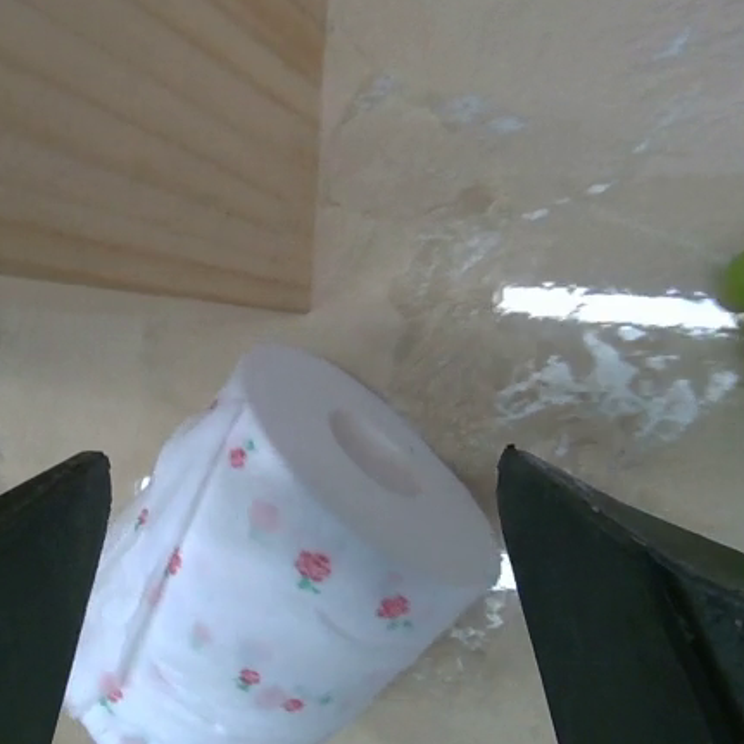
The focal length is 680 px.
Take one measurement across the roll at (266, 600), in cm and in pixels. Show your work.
Actual size ≈ 9.7 cm
Edges: (150, 481), (368, 704)
Size in the image = √((368 - 150)² + (704 - 481)²) = 312 px
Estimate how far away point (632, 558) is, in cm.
8.5
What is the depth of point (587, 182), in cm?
24.2
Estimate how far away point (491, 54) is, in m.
0.254
